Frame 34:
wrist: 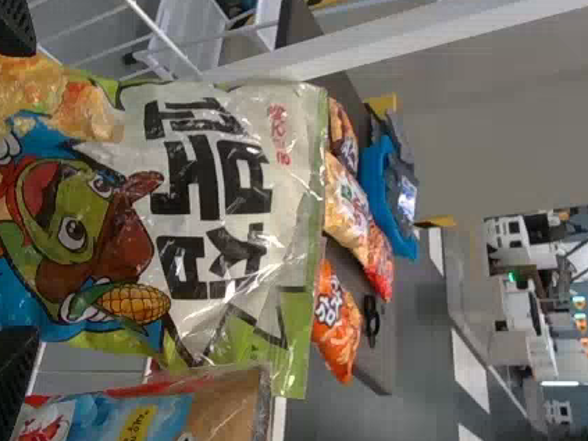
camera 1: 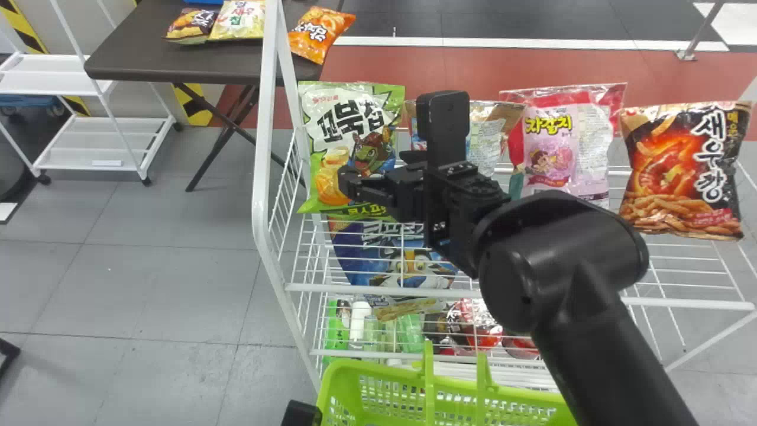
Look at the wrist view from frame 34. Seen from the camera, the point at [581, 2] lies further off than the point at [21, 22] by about 11.0 centimeters.
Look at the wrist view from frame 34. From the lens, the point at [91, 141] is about 22.4 centimeters away.
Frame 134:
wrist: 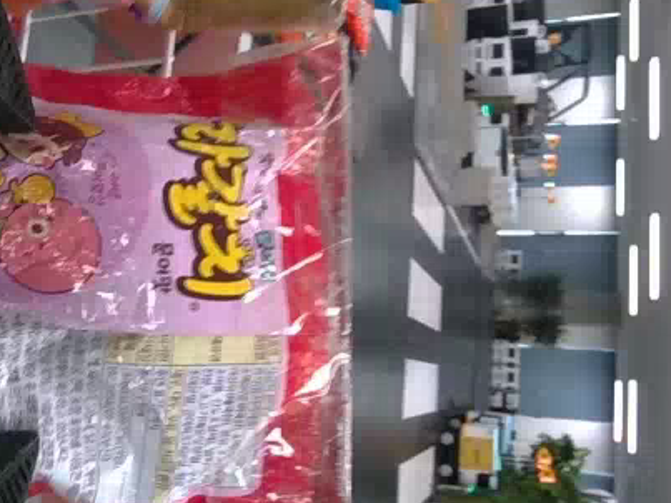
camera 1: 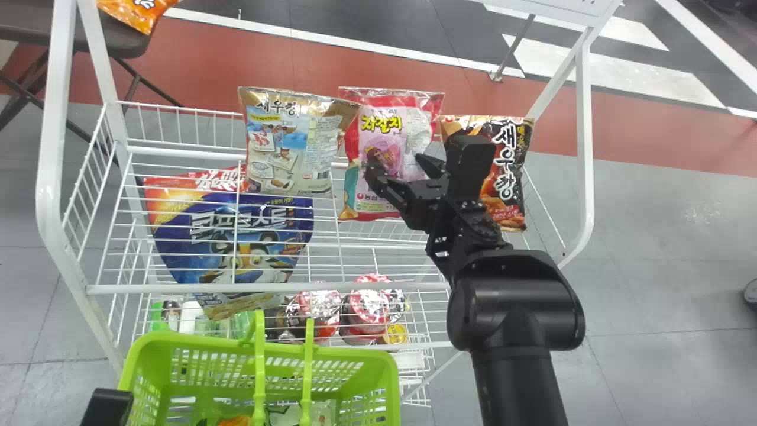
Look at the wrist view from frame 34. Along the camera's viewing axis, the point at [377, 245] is 136.9 centimeters out.
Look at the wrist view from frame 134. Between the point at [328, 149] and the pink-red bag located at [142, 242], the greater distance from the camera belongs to the point at [328, 149].
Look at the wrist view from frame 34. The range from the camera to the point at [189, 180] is 23.1 centimeters.
